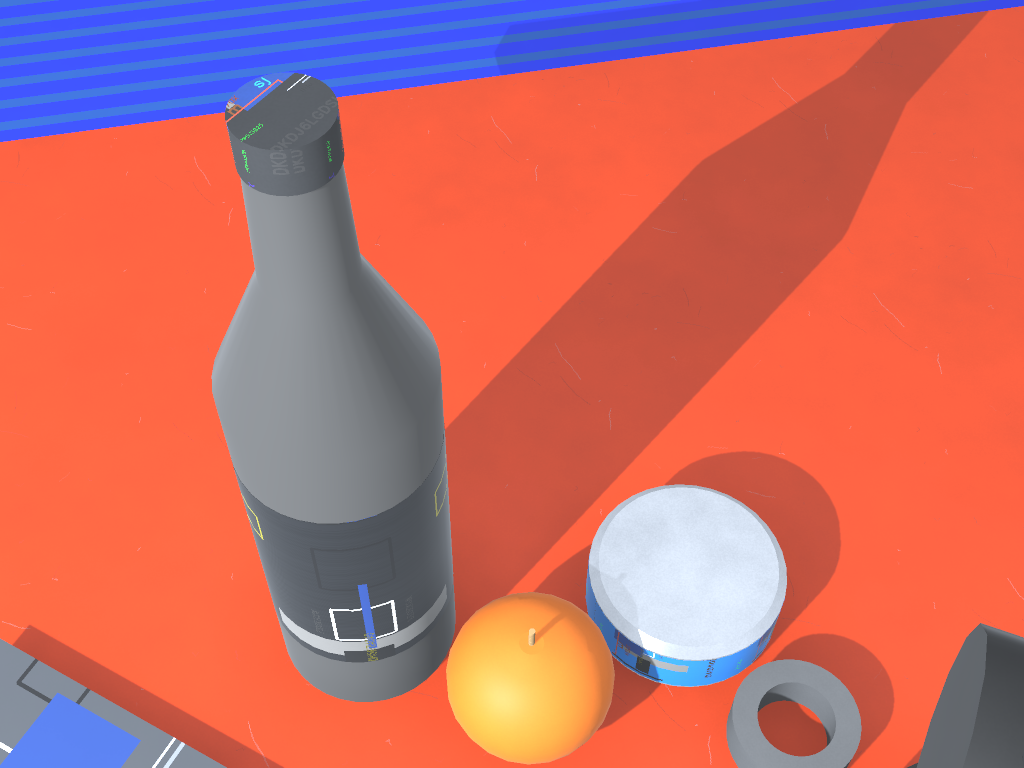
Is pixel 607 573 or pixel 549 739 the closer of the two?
pixel 549 739

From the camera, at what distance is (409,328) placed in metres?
0.44

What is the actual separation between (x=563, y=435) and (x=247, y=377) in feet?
0.86

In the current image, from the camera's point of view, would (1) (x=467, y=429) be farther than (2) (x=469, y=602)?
Yes

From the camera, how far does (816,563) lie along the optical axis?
62.3cm

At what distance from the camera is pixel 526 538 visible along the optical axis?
630 millimetres

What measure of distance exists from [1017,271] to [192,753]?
1.587ft

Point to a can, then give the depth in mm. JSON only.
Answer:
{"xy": [685, 584], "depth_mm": 577}

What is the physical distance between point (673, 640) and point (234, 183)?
0.37m

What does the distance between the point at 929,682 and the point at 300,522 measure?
29.4 centimetres

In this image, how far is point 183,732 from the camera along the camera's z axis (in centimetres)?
57.4

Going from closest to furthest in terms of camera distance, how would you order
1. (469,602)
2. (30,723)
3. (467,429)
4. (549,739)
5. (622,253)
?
(549,739) → (30,723) → (469,602) → (467,429) → (622,253)

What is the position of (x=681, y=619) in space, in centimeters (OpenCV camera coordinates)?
(7.1, 9.8, 56.8)

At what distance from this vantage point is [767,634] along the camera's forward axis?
576mm

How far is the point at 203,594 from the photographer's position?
2.008 ft

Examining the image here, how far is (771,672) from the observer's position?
571mm

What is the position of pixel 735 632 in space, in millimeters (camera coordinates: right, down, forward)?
(92, 103, 564)

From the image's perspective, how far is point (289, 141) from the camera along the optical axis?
355mm
